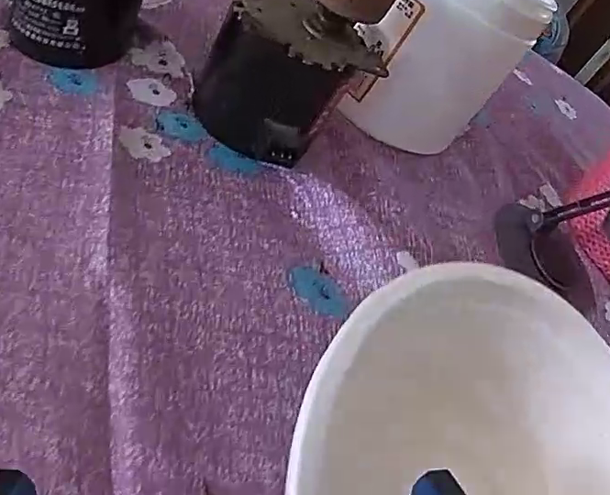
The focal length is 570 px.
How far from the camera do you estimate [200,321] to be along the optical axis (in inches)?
6.76

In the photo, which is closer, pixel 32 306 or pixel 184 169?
pixel 32 306

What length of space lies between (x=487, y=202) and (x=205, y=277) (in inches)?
7.03

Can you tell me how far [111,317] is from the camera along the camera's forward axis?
15.8 cm

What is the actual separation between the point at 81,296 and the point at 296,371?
0.072 m

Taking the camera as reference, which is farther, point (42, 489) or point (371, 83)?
point (371, 83)

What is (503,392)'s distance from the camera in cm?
16.0

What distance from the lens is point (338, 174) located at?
0.243 m

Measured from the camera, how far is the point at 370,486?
0.140 meters

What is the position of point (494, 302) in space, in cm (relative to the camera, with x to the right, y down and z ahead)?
(5.5, 1.4, 15.5)

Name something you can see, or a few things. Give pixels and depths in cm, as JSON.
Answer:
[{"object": "white tub", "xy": [456, 27], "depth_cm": 22.7}, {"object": "black phone stand", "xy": [548, 238], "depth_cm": 30.5}]

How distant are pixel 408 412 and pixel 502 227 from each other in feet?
0.556

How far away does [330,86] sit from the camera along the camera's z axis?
0.685ft

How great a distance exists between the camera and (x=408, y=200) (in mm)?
257

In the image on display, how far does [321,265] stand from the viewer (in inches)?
8.32

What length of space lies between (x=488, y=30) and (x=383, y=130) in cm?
7.4

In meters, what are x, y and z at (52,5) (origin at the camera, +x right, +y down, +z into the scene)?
(-0.094, -0.099, 0.191)

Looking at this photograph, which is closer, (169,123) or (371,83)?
(169,123)
